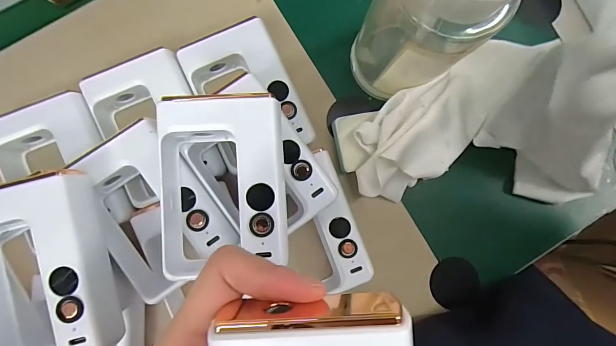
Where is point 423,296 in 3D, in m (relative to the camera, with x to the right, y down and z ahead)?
(0.085, 0.091, 0.262)

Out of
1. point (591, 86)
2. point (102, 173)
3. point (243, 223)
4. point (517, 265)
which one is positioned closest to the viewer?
point (591, 86)

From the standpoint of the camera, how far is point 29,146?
259mm

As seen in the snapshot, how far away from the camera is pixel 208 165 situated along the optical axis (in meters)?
0.235

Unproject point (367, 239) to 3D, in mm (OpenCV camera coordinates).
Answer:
(44, 49, 261)

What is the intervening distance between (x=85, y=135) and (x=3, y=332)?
11.8cm

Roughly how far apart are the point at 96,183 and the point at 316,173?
0.411ft

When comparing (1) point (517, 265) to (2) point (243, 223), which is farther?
(1) point (517, 265)

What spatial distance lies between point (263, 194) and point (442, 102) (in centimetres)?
14.3

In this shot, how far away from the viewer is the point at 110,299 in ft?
0.617

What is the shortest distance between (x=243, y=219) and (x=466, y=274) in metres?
0.185

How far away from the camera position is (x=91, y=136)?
0.766 feet

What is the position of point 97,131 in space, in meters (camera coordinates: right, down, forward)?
(-0.140, -0.027, 0.236)

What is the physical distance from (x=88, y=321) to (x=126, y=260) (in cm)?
4.2

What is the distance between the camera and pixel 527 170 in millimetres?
270

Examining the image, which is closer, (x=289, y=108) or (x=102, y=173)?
(x=102, y=173)

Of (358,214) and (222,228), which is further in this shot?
(358,214)

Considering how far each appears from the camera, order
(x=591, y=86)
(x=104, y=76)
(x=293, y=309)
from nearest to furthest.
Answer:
(x=293, y=309)
(x=591, y=86)
(x=104, y=76)

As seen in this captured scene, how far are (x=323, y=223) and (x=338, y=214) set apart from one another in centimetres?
1.2

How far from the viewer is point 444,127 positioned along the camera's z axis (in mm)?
246

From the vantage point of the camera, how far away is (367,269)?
0.239 metres

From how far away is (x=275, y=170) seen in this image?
0.187 meters

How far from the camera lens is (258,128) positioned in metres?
0.186
